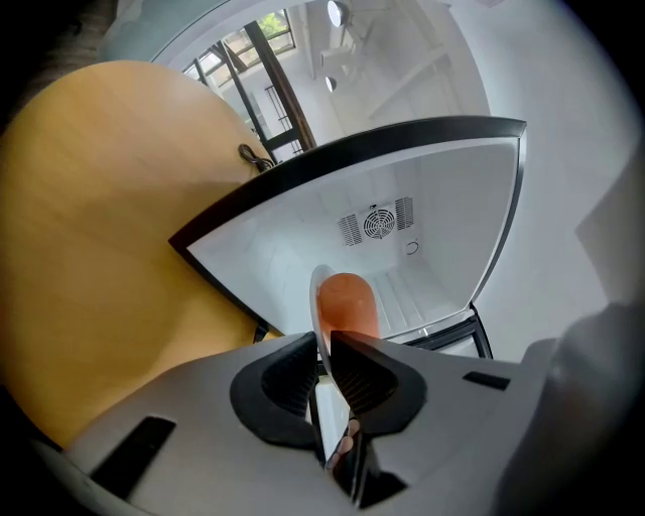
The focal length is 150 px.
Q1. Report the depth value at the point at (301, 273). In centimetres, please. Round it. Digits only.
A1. 44

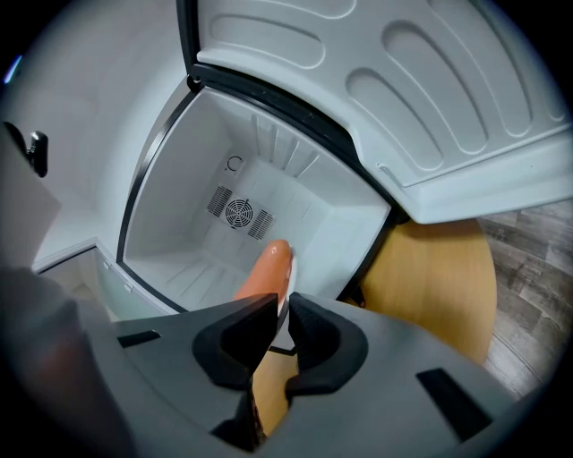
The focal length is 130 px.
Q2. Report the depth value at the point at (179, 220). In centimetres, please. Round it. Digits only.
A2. 32

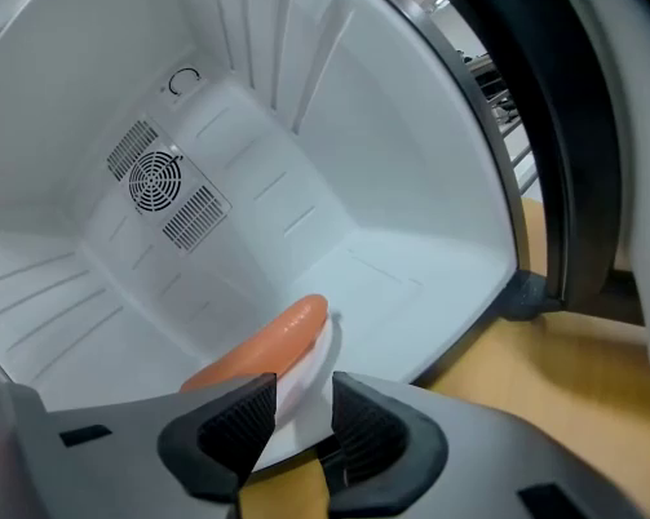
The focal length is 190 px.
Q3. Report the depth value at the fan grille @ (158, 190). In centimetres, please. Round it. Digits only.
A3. 20

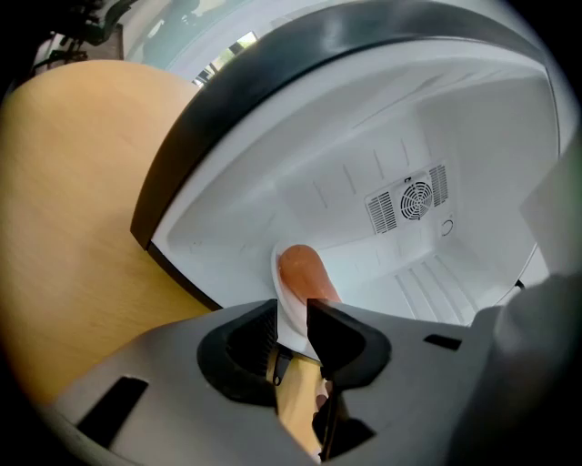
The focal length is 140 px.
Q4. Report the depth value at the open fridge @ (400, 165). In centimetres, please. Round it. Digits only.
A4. 20

